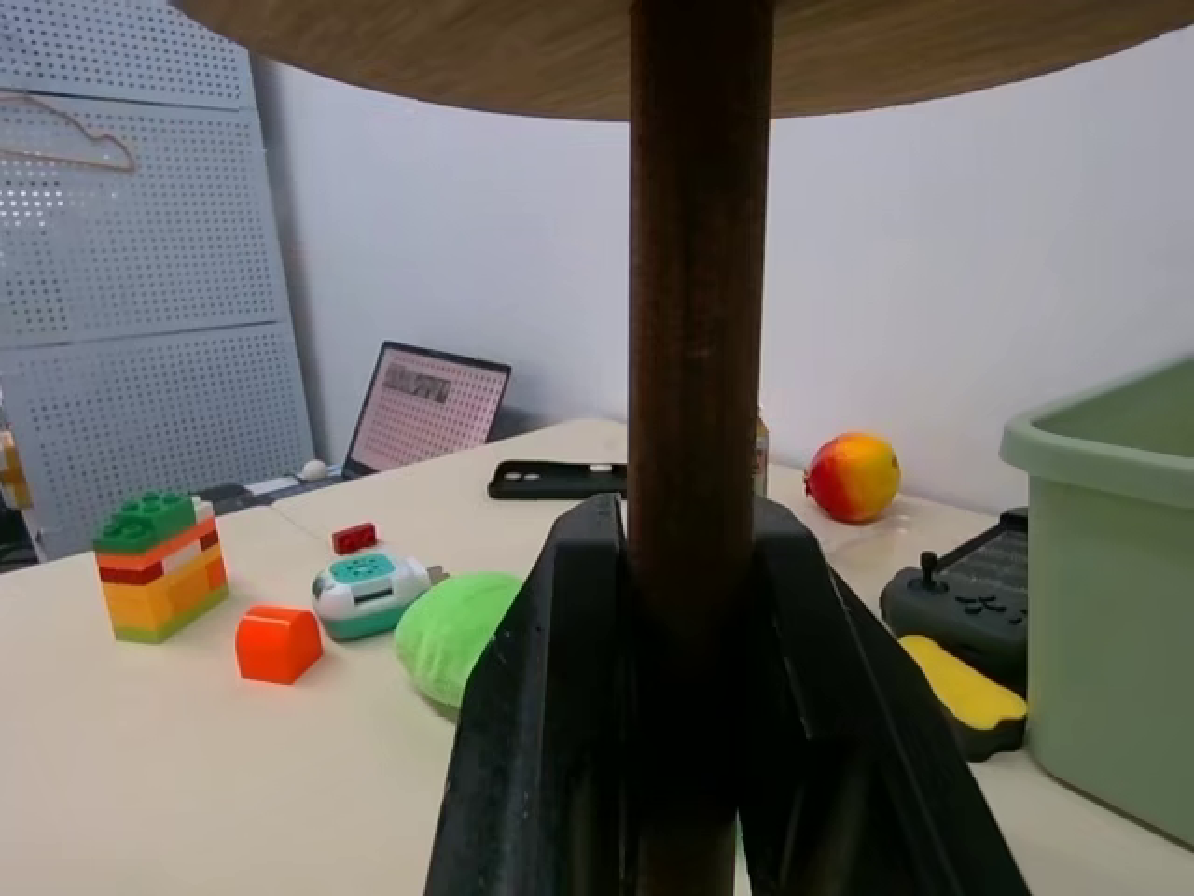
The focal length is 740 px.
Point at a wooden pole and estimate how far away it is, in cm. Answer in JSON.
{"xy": [698, 51], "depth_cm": 6.6}
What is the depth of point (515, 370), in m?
0.982
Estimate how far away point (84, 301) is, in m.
1.191
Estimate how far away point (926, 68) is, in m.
0.101
